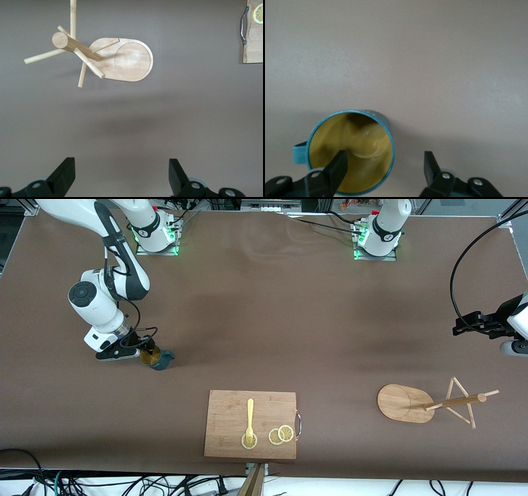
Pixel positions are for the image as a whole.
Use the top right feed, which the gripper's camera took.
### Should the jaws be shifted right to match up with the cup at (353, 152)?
no

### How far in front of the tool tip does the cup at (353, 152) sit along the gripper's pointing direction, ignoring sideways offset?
76 millimetres

